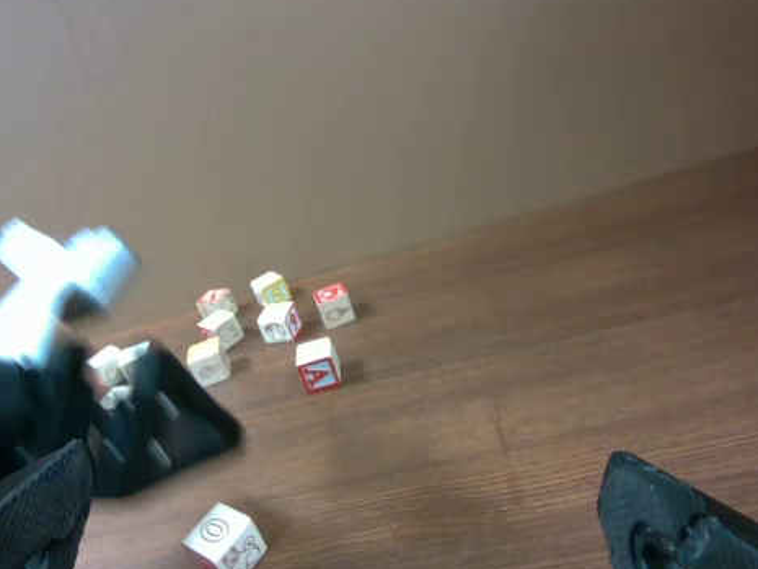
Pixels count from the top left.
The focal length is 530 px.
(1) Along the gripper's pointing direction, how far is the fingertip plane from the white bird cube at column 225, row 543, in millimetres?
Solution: 127
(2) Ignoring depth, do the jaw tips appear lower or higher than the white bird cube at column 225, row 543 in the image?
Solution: higher
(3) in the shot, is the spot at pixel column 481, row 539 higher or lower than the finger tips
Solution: lower
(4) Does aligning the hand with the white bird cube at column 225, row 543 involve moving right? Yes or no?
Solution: no
